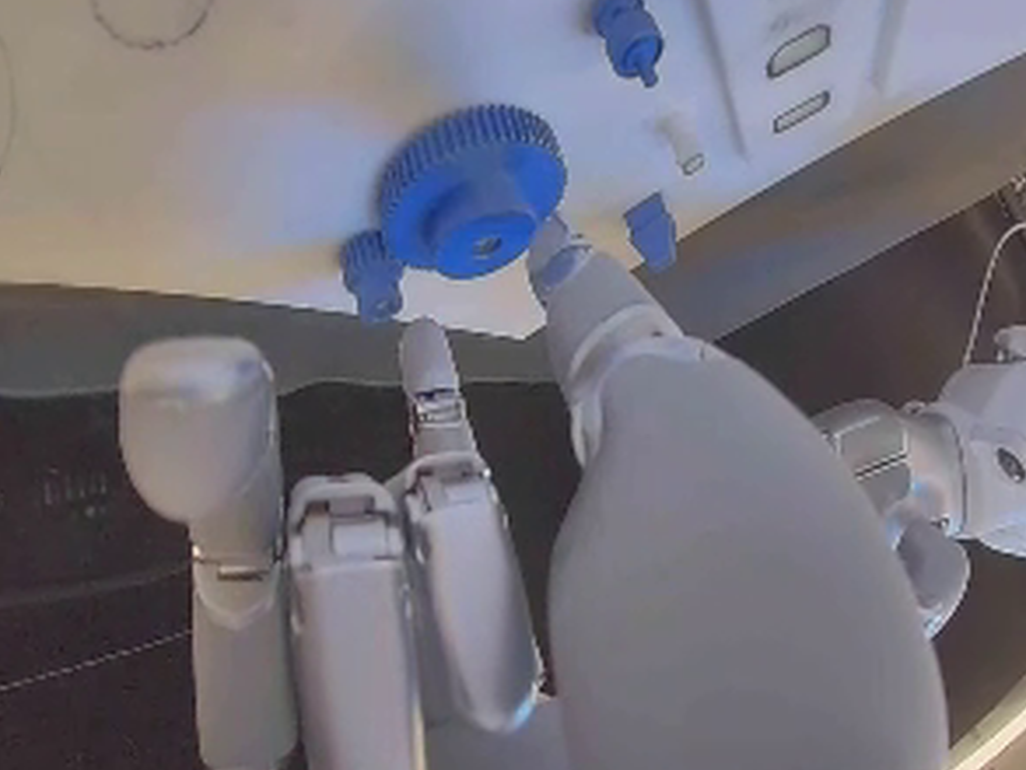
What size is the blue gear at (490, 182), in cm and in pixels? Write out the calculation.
True span ≈ 5.5 cm
Opposite edges: (386, 235), (559, 149)
Span in the image = sqrt((559 - 386)^2 + (235 - 149)^2) = 193 px
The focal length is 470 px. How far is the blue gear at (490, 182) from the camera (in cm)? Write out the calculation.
Distance = focal length * true span / span in the image = 470 * 5.5 / 193 = 13.4 cm
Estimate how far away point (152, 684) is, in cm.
42.8
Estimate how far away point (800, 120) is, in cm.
16.0
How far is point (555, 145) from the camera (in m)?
0.14
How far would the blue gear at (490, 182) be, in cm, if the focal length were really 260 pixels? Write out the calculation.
Distance = focal length * true span / span in the image = 260 * 5.5 / 193 = 7.4 cm
